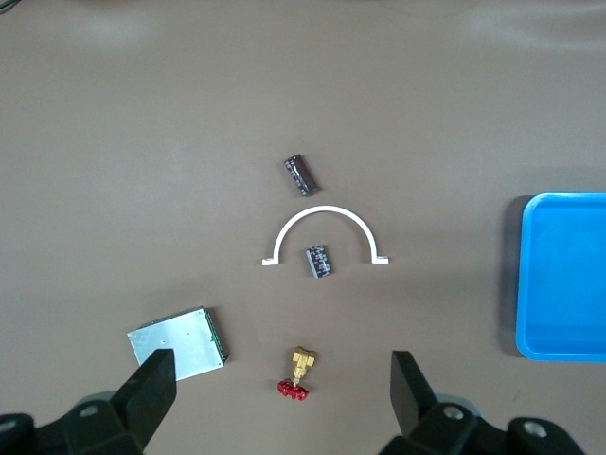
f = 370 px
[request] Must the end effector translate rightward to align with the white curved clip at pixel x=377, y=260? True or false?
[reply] true
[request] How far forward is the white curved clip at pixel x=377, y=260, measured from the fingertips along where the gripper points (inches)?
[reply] The white curved clip at pixel x=377, y=260: 16.1in.
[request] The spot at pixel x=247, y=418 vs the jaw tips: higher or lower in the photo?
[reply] The spot at pixel x=247, y=418 is lower in the photo.
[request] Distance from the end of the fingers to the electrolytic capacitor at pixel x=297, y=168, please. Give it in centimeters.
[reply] 42.9cm away.
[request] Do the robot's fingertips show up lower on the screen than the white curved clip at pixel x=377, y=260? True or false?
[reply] True.
